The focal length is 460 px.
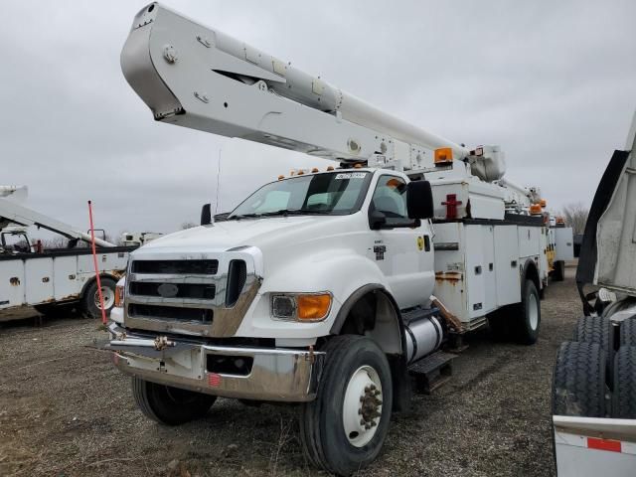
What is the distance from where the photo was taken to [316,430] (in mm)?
2885

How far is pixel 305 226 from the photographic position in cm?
343

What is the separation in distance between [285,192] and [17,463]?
3.15m

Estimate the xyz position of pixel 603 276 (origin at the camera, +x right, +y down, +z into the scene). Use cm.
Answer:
(203, 27, 328)

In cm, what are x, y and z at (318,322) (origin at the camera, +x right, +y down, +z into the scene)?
(0, 53, 292)

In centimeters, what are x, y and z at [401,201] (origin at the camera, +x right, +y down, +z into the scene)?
(85, -38, 468)

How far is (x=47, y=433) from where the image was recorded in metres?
4.21

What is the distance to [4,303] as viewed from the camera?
989cm

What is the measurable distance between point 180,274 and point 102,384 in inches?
131

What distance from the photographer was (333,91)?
5340 millimetres

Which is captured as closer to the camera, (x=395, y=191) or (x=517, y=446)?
(x=517, y=446)

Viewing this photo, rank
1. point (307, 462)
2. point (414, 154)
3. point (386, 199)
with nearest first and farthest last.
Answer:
point (307, 462) → point (386, 199) → point (414, 154)

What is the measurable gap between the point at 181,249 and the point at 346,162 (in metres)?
2.93

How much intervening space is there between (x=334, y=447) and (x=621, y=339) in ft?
5.97

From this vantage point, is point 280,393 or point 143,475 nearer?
point 280,393

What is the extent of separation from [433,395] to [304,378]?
2525mm

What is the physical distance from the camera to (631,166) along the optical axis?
10.2 ft

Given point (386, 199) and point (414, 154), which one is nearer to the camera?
point (386, 199)

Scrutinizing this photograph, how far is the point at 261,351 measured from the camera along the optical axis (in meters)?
2.78

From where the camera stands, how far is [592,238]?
327cm

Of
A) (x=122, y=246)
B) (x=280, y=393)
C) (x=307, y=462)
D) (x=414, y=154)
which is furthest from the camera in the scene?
(x=122, y=246)

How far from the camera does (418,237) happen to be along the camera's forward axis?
4656 mm

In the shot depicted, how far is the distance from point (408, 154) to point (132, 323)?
4.57 m
